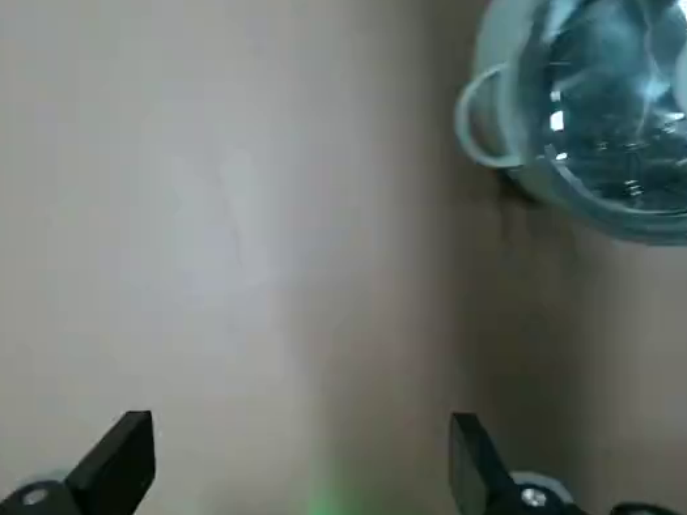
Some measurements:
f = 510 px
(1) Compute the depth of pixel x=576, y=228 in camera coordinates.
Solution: roughly 50.8 cm
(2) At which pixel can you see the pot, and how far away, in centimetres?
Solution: x=619, y=92, 35.7 cm
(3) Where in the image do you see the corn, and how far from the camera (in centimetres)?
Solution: corn not found
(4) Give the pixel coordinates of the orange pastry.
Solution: not in view
